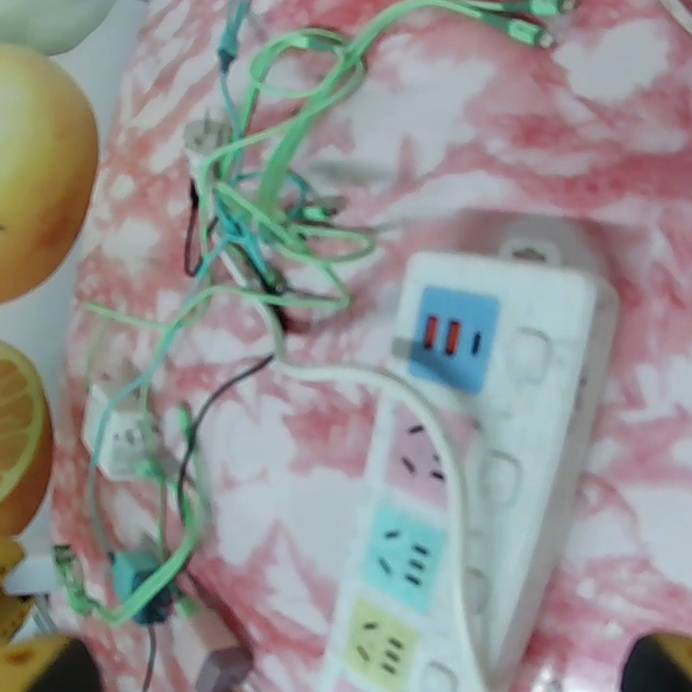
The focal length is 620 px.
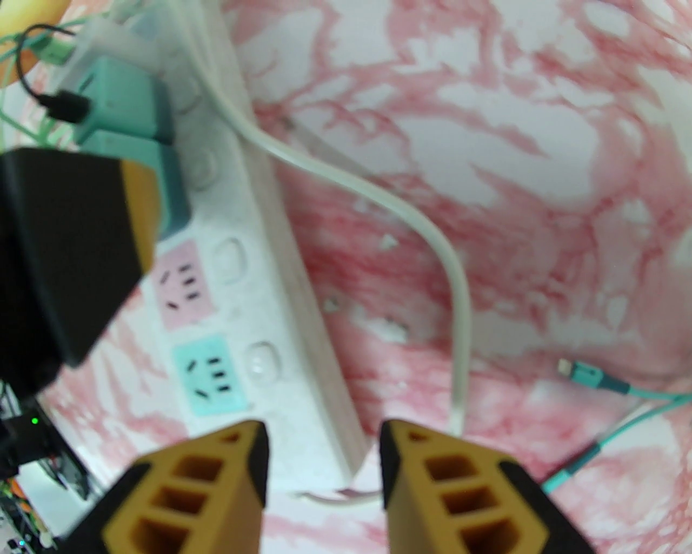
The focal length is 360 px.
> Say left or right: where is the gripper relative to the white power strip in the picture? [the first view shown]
left
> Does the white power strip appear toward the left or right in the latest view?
left
